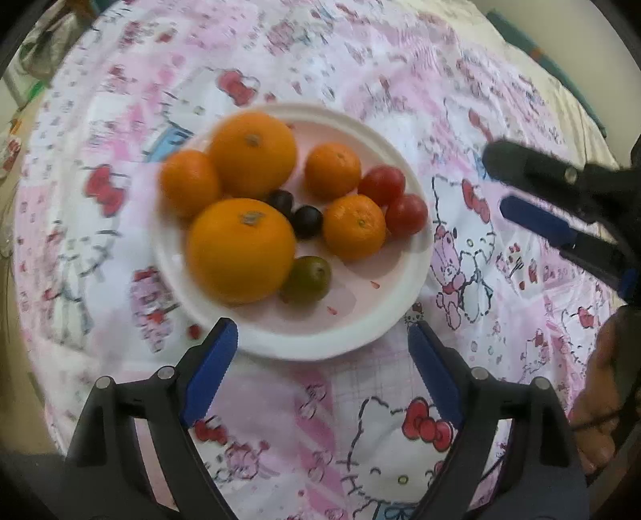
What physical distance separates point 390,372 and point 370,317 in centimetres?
5.0

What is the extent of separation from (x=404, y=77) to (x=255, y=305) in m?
0.33

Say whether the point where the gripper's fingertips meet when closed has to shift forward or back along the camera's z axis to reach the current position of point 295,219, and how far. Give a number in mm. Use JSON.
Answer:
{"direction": "forward", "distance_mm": 35}

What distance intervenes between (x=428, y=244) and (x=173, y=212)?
0.582 feet

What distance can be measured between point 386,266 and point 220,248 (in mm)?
116

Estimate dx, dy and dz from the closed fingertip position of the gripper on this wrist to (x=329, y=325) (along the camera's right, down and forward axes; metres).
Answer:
(0.005, 0.008, 0.020)

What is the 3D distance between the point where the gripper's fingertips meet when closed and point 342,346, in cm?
2.1

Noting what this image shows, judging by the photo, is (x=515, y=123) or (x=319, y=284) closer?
(x=319, y=284)

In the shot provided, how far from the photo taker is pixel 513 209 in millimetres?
125

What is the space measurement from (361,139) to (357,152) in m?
0.01

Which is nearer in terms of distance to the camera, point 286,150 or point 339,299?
point 286,150

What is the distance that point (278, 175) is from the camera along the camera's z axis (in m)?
0.15

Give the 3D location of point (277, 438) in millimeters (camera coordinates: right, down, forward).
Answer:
(-30, 121, 131)

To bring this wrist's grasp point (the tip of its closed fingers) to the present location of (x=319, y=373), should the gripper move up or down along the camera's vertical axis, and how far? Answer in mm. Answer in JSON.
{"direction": "down", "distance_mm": 42}

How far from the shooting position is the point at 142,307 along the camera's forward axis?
0.12 metres

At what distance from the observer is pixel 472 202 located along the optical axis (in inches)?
8.13

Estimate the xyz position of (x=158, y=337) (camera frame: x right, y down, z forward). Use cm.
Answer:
(-10.2, 5.1, 12.4)

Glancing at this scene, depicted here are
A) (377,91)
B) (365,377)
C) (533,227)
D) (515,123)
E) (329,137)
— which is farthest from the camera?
(515,123)

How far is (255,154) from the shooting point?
13.3 cm

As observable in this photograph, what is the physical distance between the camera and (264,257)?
0.12m

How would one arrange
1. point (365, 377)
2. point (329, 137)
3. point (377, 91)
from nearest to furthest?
1. point (365, 377)
2. point (329, 137)
3. point (377, 91)

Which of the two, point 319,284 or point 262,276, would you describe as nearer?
point 262,276

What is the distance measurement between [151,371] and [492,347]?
271 millimetres

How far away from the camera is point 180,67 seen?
0.578 feet

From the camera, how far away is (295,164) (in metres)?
0.16

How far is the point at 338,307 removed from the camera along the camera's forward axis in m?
0.16

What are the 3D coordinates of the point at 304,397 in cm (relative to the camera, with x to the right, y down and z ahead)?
(-1.2, 9.1, 14.2)
